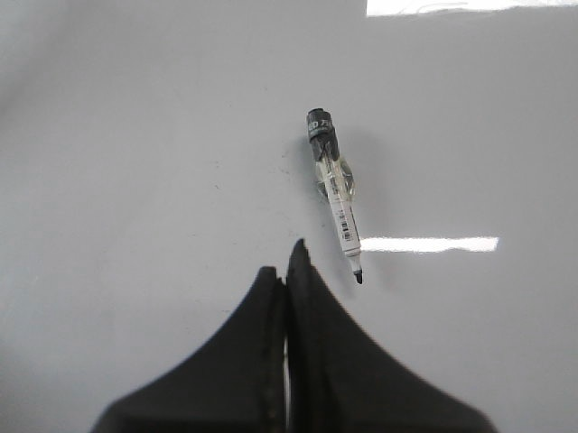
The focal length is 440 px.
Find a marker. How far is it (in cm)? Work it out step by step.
Position in the image: (336, 185)
Edges: (320, 108), (353, 274)
Size in the image = √((353 − 320)² + (274 − 108)²) = 169 px
Real size ≈ 12.9 cm
Depth = focal length × real size ÷ size in the image = 440 × 12.9 ÷ 169 = 33.6 cm
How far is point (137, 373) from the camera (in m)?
0.35
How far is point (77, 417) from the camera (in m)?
0.34
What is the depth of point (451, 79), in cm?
37.3
